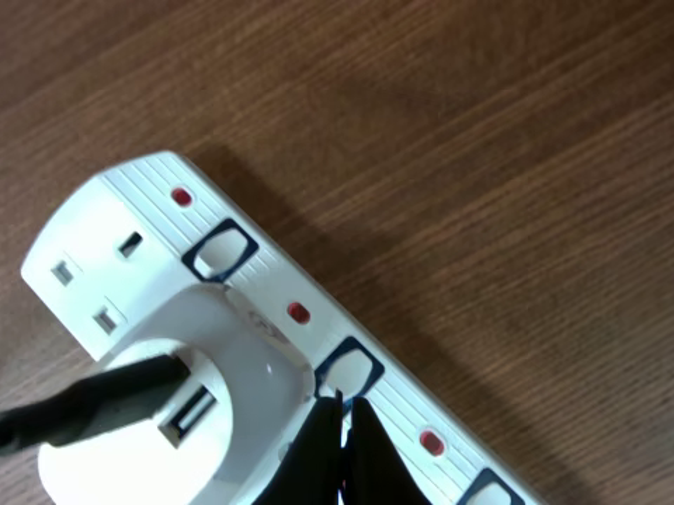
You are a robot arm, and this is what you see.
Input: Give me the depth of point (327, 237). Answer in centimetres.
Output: Roughly 16.4 centimetres.
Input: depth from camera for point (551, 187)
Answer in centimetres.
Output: Roughly 15.3 centimetres.
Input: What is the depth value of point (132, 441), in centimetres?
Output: Roughly 10.5 centimetres.
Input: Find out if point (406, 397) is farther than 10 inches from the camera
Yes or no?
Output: No.
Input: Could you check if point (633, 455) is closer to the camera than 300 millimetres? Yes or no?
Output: Yes.
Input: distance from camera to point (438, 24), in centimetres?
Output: Roughly 16.4 centimetres.
